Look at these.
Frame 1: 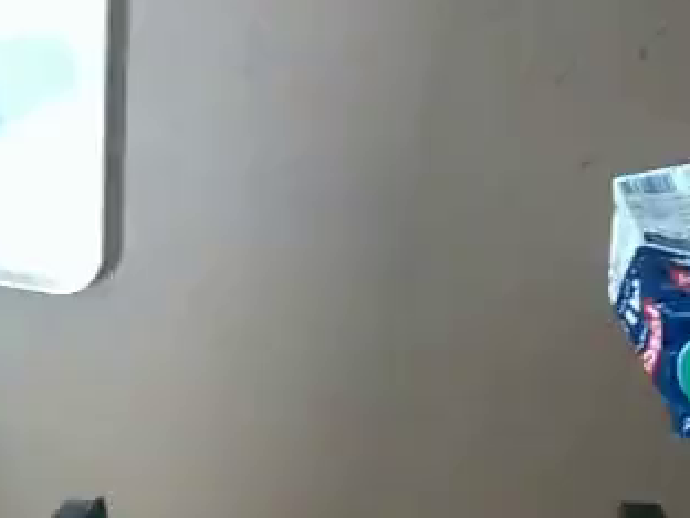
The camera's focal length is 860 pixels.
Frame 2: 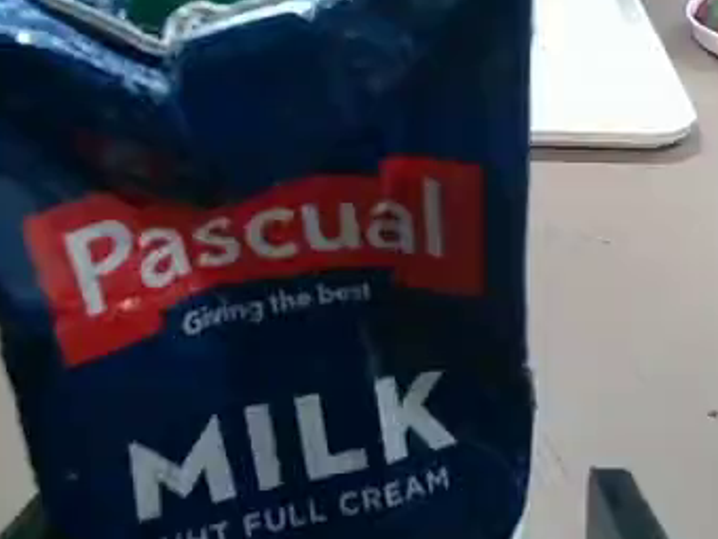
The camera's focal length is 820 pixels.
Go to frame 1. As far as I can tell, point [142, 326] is 624mm from the camera.
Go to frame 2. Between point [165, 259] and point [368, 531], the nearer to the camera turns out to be point [165, 259].
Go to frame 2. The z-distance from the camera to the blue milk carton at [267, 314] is 98mm.
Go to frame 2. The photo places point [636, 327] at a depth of 336mm.
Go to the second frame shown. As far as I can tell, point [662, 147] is 467mm from the camera.
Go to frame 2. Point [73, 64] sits 80mm from the camera.
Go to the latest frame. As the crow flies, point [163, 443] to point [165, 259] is 25mm.
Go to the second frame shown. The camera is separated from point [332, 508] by 112mm.
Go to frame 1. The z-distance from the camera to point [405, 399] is 606mm.
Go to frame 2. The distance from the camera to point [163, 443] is 104mm.
